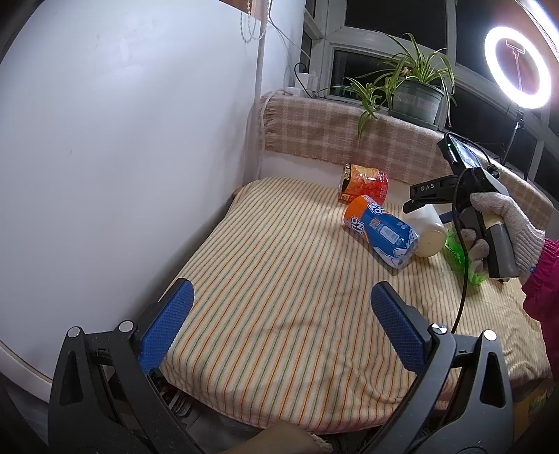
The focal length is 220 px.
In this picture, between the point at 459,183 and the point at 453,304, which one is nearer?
the point at 459,183

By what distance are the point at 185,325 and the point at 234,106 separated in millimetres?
395

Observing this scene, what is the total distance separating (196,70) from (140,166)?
168mm

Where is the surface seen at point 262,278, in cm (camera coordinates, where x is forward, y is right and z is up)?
(26.2, -2.1, -7.1)

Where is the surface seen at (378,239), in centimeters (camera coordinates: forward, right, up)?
(29.1, 14.4, -2.6)

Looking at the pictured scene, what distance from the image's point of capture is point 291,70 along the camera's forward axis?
1.886 feet

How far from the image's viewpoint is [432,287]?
25.6cm

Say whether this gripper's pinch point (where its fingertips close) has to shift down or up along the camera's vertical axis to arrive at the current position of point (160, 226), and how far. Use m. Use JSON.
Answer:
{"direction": "up", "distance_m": 0.026}

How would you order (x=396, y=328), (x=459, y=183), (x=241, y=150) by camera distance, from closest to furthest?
(x=396, y=328) → (x=459, y=183) → (x=241, y=150)

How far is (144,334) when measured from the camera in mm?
60

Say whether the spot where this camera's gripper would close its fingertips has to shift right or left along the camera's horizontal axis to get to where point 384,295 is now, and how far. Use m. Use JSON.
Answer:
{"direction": "right", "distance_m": 0.051}

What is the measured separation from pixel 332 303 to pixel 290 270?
71 mm

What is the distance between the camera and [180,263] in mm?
352

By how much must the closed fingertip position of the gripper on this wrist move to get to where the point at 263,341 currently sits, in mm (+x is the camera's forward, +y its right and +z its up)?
(60, -16, -85)

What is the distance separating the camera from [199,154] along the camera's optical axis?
1.107ft

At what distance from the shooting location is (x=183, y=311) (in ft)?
0.300

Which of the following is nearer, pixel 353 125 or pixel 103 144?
pixel 103 144

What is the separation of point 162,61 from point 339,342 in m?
0.392

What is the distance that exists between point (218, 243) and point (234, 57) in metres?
0.349

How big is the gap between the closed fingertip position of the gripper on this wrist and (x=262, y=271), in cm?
14.6

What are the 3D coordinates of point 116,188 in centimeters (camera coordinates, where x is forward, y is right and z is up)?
(19.6, -19.1, 3.9)

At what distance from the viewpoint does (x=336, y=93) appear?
3.451ft

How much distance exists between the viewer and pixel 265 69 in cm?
42.4

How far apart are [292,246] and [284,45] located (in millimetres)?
560

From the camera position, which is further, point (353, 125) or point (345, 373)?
point (353, 125)

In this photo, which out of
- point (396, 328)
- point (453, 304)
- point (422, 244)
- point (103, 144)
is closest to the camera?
point (396, 328)

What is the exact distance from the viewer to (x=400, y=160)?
0.405 m
